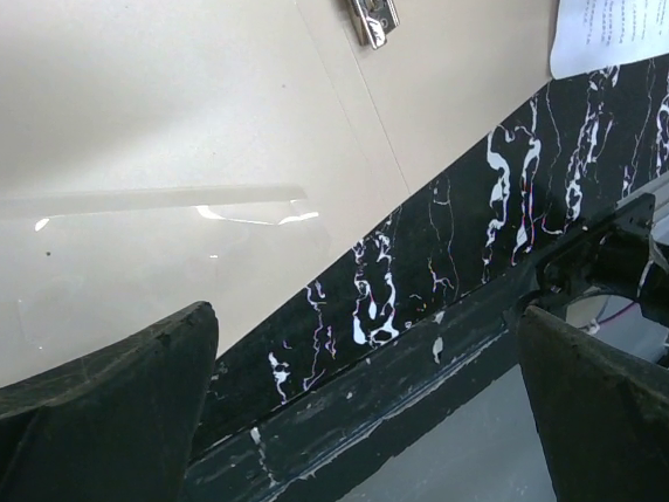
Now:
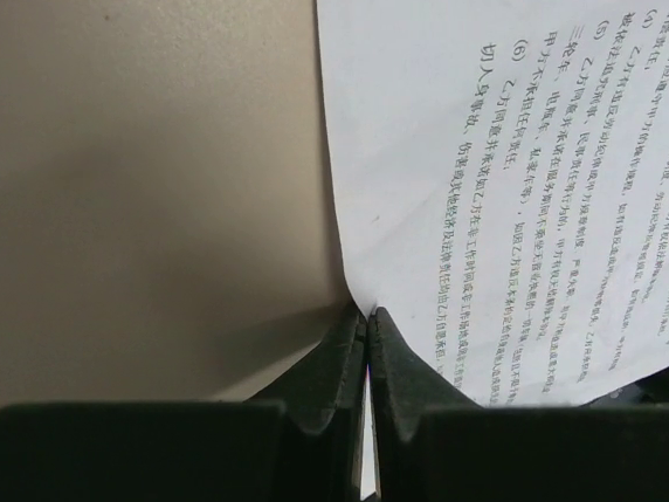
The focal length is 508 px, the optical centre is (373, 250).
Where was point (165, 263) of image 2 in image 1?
out of view
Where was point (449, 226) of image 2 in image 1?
out of view
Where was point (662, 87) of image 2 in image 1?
out of view
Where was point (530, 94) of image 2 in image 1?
out of view
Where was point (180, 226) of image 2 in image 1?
out of view
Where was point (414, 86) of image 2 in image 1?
out of view
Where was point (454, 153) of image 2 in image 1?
out of view
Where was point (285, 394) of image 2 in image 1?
on the gripper
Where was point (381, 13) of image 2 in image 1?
out of view
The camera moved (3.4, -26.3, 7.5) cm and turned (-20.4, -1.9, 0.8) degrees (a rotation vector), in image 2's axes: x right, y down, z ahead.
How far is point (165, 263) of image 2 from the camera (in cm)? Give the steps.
Match in image 1: out of view, so can't triangulate
Depth: about 9.6 cm
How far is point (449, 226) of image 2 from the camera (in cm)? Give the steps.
Match in image 1: out of view, so can't triangulate
Depth: about 13.8 cm
